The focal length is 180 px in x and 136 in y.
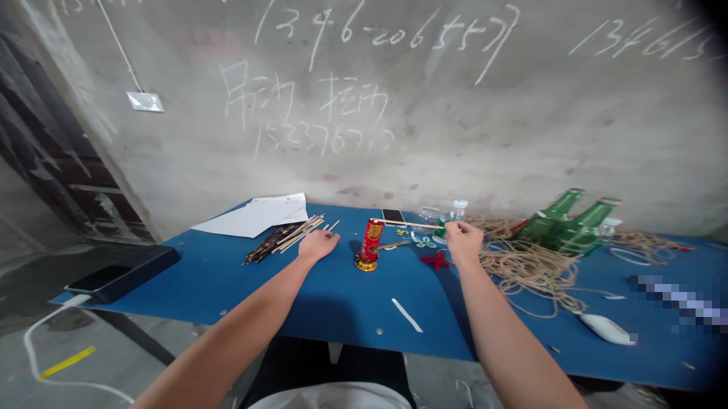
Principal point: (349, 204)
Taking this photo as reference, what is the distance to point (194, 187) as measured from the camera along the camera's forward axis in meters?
0.896

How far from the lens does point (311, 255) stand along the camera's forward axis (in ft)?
1.296

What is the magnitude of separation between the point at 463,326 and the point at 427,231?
0.346m

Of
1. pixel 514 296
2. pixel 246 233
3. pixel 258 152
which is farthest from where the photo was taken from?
pixel 258 152

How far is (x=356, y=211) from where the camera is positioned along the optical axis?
0.776 metres

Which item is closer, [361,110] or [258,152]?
[361,110]

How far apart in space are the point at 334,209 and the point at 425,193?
16.15 inches

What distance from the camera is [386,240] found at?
21.60 inches

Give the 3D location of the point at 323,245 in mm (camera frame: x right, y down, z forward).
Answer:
(-62, 130, 428)

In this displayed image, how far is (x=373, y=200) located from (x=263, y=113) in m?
0.619

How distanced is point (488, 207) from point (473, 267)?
0.623m

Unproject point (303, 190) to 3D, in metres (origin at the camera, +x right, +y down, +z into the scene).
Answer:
(-0.213, -0.087, 0.835)

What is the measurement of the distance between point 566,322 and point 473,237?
10.49 inches

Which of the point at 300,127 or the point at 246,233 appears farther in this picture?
the point at 300,127

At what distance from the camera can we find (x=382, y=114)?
62.2 cm

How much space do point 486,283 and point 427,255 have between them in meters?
0.186

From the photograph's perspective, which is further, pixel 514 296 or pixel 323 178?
pixel 323 178

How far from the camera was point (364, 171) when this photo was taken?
74.3 cm

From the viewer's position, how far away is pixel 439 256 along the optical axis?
48.5 centimetres

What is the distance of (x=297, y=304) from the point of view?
312 millimetres

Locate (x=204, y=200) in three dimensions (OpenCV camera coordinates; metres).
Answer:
(-0.772, -0.028, 0.950)

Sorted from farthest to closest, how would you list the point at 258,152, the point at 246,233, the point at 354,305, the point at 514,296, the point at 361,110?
the point at 258,152
the point at 361,110
the point at 246,233
the point at 514,296
the point at 354,305

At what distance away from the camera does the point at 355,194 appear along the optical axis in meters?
0.812
